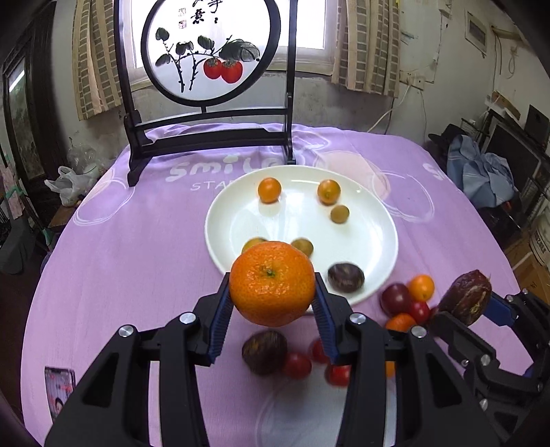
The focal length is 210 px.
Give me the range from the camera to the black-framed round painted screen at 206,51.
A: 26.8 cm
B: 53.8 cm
A: 26.8 cm
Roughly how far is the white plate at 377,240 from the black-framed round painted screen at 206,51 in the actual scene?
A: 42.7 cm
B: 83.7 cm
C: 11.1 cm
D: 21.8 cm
A: 42.7 cm
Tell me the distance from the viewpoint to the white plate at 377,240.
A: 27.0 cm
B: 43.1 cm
A: 27.0 cm
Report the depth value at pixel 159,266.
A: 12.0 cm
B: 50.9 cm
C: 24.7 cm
C: 24.7 cm
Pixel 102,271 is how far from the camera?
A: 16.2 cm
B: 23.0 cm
B: 23.0 cm
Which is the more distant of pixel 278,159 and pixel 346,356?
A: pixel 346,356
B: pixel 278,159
B: pixel 278,159
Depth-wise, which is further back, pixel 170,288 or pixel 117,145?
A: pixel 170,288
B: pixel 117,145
B: pixel 117,145
